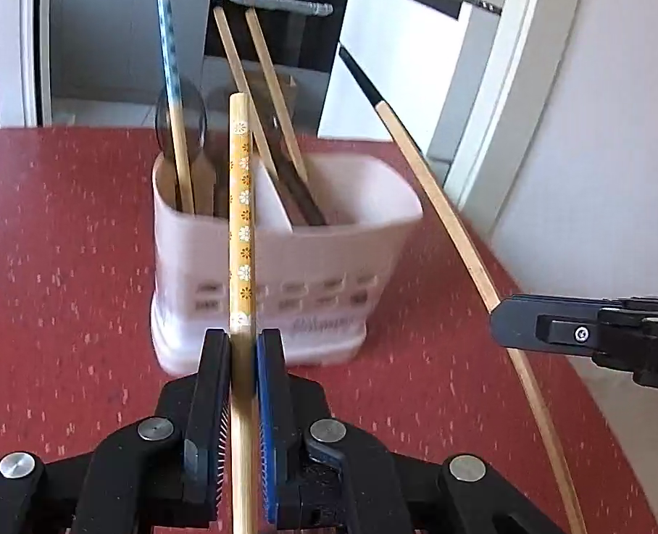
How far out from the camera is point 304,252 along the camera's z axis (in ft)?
0.783

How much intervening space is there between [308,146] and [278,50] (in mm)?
1449

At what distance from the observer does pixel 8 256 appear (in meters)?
0.310

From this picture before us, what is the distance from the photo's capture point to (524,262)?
0.669 meters

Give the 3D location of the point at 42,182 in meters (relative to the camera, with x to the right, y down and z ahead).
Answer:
(-0.302, -0.086, 0.398)

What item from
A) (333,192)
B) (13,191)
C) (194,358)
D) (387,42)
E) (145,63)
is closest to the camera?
(194,358)

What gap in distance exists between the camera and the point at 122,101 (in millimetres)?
1833

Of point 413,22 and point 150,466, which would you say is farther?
point 413,22

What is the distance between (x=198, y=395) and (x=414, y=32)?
870 millimetres

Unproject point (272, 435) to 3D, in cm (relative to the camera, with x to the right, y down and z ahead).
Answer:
(-1.0, 3.2, 8.1)

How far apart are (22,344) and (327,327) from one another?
0.215m

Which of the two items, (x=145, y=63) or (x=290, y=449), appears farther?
(x=145, y=63)

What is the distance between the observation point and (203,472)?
2.87 inches

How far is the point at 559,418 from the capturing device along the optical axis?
0.335m

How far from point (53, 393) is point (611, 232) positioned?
0.662 meters

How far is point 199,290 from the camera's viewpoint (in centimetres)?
23.9

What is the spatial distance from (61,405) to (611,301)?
296 millimetres

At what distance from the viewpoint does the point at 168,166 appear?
0.239 meters

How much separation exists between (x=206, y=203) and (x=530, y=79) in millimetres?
467

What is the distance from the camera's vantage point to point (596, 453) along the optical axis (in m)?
0.312

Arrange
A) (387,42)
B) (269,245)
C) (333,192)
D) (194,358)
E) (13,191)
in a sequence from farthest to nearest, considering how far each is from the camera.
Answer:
(387,42), (13,191), (333,192), (194,358), (269,245)

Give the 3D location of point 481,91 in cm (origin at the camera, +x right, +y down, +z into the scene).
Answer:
(22.1, -23.5, 56.6)

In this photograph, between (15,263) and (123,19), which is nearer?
(15,263)
